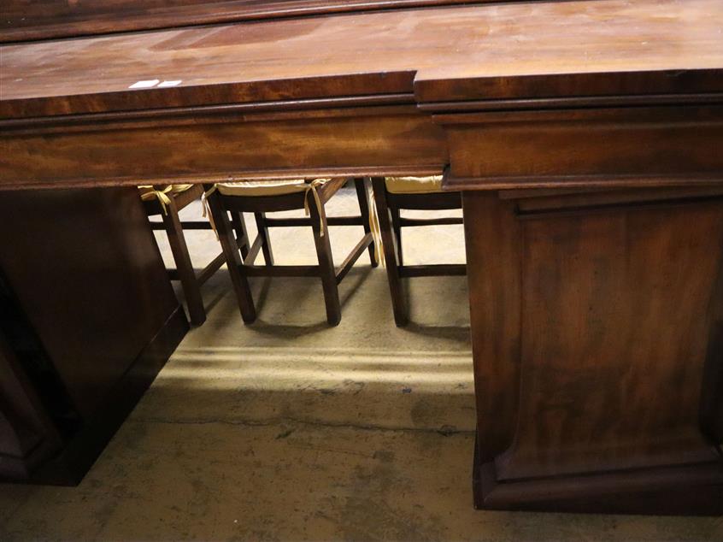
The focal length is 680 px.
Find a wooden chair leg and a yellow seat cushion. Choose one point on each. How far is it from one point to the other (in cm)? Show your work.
Wooden chair leg: pixel (390, 252), depth ≈ 257.1 cm
Yellow seat cushion: pixel (261, 187), depth ≈ 242.0 cm
Gap across the image ≈ 50.4 cm
Depth gap = 257.1 - 242.0 = 15.1 cm
Straight-line distance = √(gap across the image² + depth gap²) = √(50.4² + 15.1²) = 52.6 cm
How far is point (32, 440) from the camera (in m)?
2.028
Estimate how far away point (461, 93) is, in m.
1.252
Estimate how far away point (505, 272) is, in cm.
156.2
